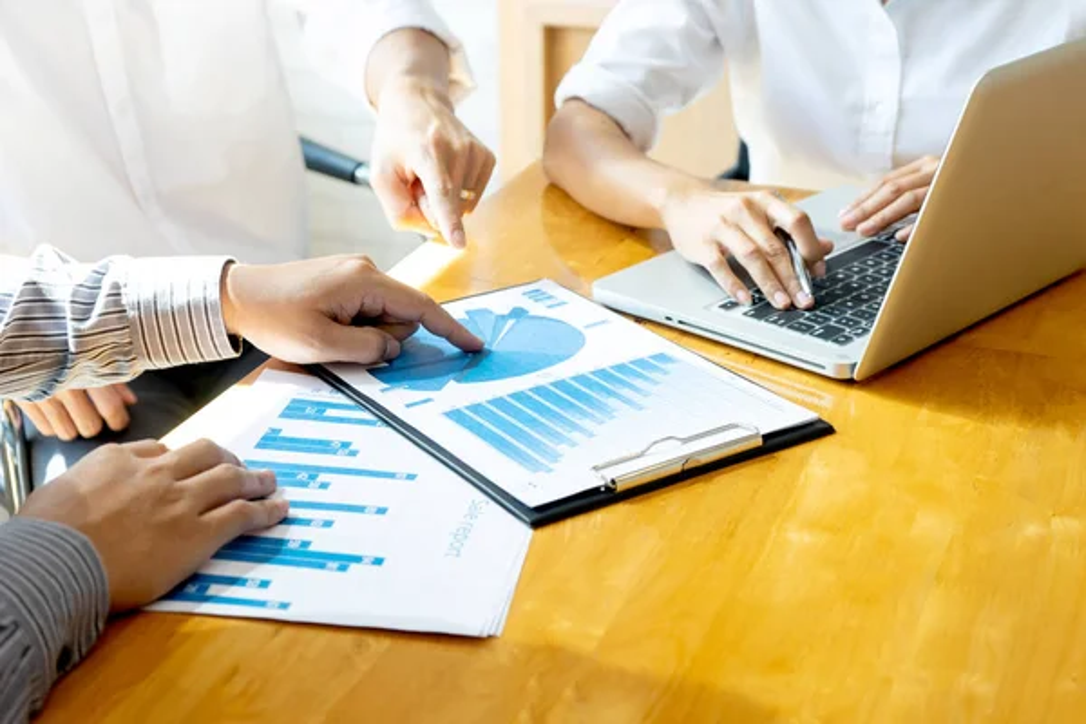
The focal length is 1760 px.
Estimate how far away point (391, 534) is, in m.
1.078
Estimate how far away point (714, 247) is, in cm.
144.0
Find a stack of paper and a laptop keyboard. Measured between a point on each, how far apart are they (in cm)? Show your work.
Stack of paper: pixel (353, 523), depth ~ 108.8 cm
Laptop keyboard: pixel (837, 295), depth ~ 139.6 cm
Offset across the image ~ 38.2 cm
Depth offset = 139.6 - 108.8 = 30.8 cm
Distance = sqrt(offset across the image**2 + depth offset**2) = sqrt(38.2**2 + 30.8**2) = 49.1 cm
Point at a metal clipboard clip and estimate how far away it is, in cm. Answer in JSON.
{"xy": [676, 457], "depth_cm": 114.9}
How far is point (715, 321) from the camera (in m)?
1.355
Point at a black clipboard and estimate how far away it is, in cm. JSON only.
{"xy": [610, 482], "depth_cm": 112.4}
